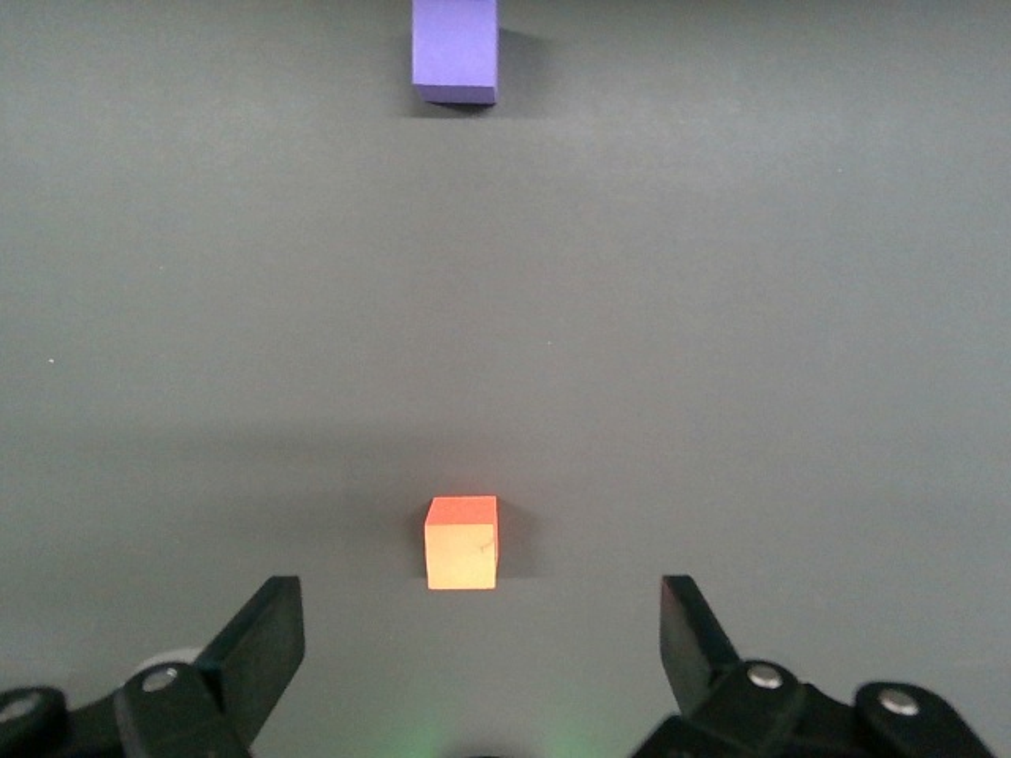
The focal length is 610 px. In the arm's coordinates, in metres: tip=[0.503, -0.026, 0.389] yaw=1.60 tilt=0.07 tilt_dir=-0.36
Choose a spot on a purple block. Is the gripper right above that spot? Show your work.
Purple block: pixel (455, 49)
Where the gripper would land: (504, 368)
Offset right in the picture ≈ -0.031 m
Offset up in the picture ≈ 0.249 m
Picture right, in the arm's axes = (cos(yaw), sin(yaw)) = (cos(1.60), sin(1.60)) = (-0.029, 1.000)
Picture up, in the arm's axes = (-sin(yaw), cos(yaw)) = (-1.000, -0.029)
Move = offset right × picture right + offset up × picture up = -0.031 × (-0.029, 1.000) + 0.249 × (-1.000, -0.029) = (-0.248, -0.038) m
Target = tip + move = (0.503, -0.026) + (-0.248, -0.038) = (0.255, -0.064) m
Distance to move = √((-0.248)² + (-0.038)²) = 0.251 m
Lined up (within 0.02 m)? 0.251 ≥ 0.02, so no
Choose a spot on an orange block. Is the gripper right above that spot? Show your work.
Orange block: pixel (462, 542)
Where the gripper would land: (504, 368)
Offset right in the picture ≈ -0.038 m
Offset up in the picture ≈ -0.145 m
Picture right, in the arm's axes = (cos(yaw), sin(yaw)) = (cos(1.60), sin(1.60)) = (-0.029, 1.000)
Picture up, in the arm's axes = (-sin(yaw), cos(yaw)) = (-1.000, -0.029)
Move = offset right × picture right + offset up × picture up = -0.038 × (-0.029, 1.000) + (-0.145) × (-1.000, -0.029) = (0.146, -0.034) m
Target = tip + move = (0.503, -0.026) + (0.146, -0.034) = (0.649, -0.060) m
Distance to move = √(0.146² + (-0.034)²) = 0.150 m
Lined up (within 0.02 m)? 0.150 ≥ 0.02, so no
